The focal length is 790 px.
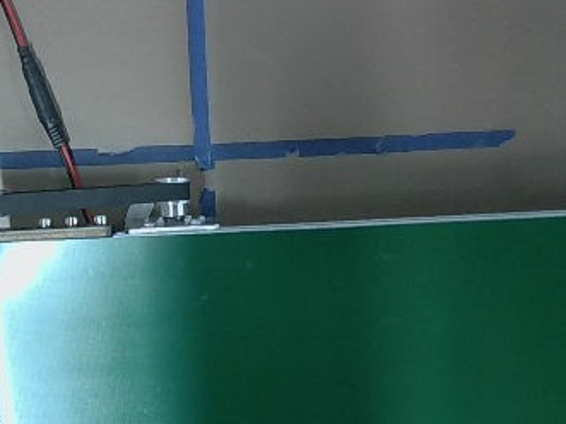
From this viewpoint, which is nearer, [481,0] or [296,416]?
[296,416]

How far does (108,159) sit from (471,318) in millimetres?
225

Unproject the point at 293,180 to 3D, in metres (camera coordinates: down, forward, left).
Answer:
(-0.019, 0.483, -0.006)

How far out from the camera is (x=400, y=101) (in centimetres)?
48.6

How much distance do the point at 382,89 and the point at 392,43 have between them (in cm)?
2.7

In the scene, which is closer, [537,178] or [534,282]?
[534,282]

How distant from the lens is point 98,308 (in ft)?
1.326

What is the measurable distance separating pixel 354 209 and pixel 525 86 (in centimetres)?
12.4

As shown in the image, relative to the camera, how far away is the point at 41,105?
1.494 ft

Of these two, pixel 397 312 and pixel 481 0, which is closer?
pixel 397 312

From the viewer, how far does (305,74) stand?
478 millimetres

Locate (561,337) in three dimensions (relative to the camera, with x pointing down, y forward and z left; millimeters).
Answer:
(68, 435, -148)

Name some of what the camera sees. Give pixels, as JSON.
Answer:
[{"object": "red-and-black wire", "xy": [7, 5]}]

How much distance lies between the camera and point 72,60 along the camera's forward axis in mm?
461

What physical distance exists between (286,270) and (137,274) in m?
0.078

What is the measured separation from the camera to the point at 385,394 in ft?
1.398

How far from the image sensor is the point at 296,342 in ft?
1.371

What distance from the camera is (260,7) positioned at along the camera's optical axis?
0.471 meters
